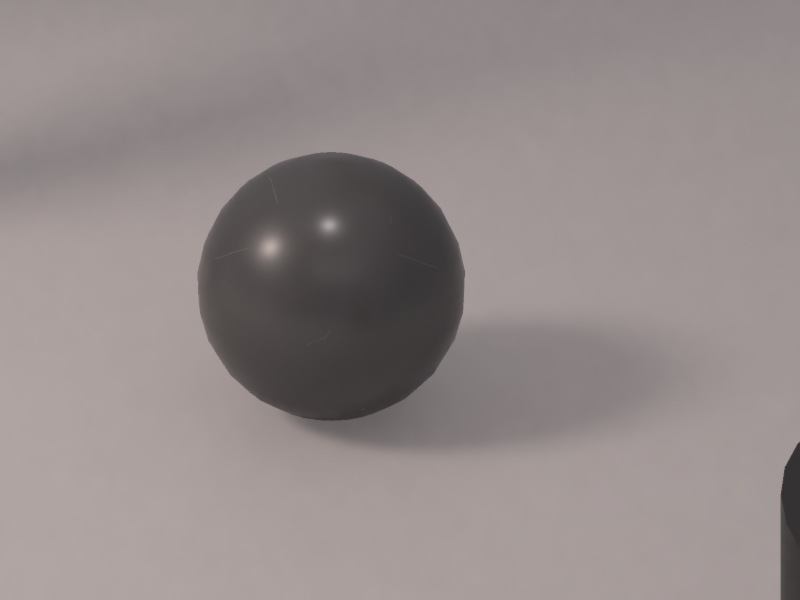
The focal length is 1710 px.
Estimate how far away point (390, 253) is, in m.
0.398
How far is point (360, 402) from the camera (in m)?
0.410
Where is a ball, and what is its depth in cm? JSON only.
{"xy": [331, 286], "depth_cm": 39.3}
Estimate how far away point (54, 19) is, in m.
0.769
